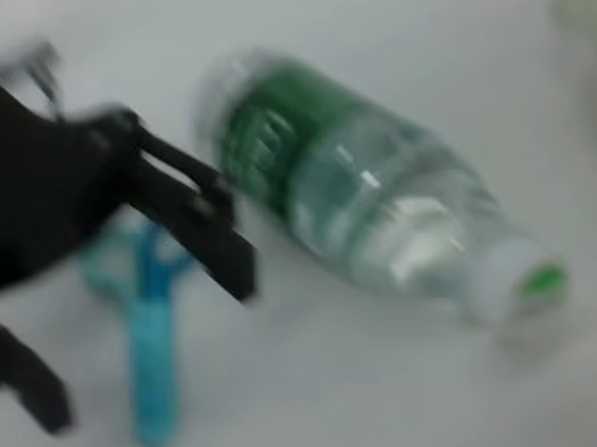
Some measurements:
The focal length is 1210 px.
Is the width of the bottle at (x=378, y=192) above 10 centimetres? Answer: nope
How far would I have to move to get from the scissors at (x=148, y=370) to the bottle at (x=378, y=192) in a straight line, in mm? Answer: 110 millimetres
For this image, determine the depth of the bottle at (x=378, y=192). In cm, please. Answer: 41.8 centimetres
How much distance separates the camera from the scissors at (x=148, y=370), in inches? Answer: 17.6 inches
